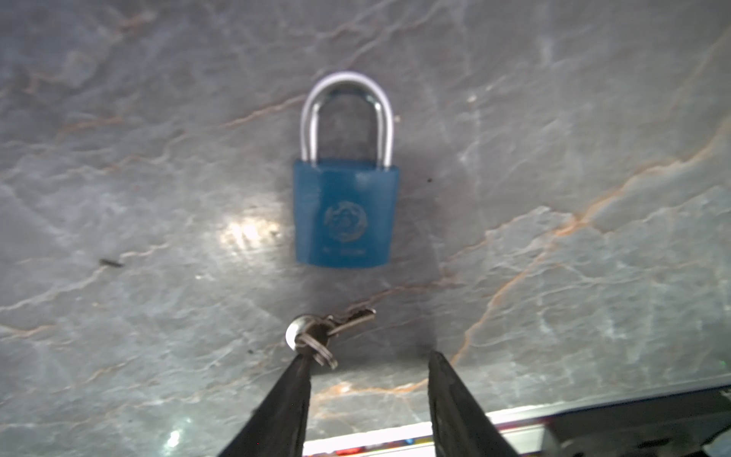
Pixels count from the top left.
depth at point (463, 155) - 6.7 cm
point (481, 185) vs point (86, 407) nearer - point (481, 185)
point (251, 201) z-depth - 6.9 cm
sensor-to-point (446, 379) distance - 7.5 cm
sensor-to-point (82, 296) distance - 7.9 cm
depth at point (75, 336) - 8.5 cm
